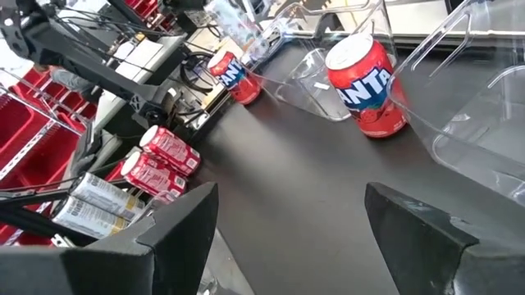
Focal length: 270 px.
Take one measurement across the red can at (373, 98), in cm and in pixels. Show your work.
Real span ≈ 13.2 cm
Edge pixels: (344, 39), (392, 135)
Span in pixels = sqrt((392 - 344)^2 + (135 - 39)^2) = 107 px
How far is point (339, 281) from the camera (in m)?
0.277
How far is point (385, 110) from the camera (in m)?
0.311
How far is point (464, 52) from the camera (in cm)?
34.5
